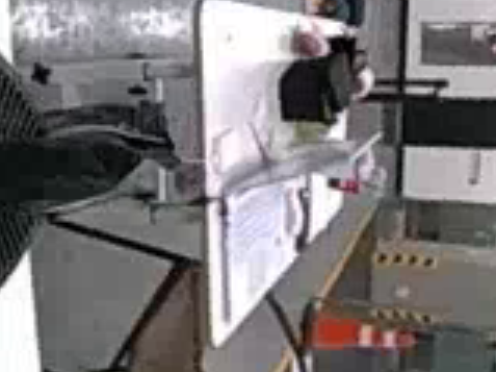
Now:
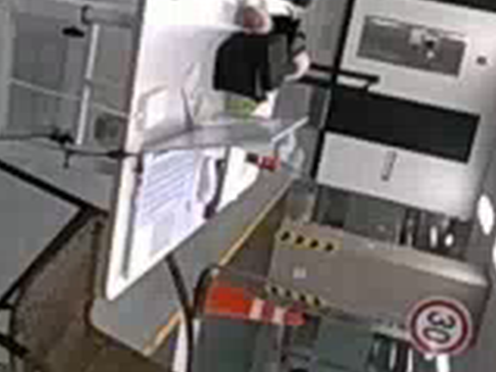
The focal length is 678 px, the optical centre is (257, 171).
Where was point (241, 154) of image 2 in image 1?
[323, 181]
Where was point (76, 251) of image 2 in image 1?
[176, 305]
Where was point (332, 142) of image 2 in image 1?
[411, 155]
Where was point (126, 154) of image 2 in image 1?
[208, 200]
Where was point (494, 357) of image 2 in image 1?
out of view
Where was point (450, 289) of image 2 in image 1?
out of view
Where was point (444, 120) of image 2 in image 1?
out of view
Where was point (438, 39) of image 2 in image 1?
out of view
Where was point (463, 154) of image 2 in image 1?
out of view
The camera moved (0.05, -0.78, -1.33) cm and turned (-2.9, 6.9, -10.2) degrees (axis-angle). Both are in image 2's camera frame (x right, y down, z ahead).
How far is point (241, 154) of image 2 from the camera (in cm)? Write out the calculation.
Match in image 1: (323, 181)
Lens distortion: small
With the camera's turn undone = (323, 181) rotated by (2.9, -6.9, 10.2) degrees = (242, 151)
Parallax in y = 151 - 154 = -3 px, too small to triangulate
Estimated depth: about 198.1 cm
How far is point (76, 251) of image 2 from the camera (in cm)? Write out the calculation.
Match in image 1: (176, 305)
Lens distortion: small
With the camera's turn undone = (176, 305) rotated by (2.9, -6.9, 10.2) degrees = (73, 249)
Parallax in x = 73 - 76 = -3 px, too small to triangulate
Estimated depth: about 173.6 cm
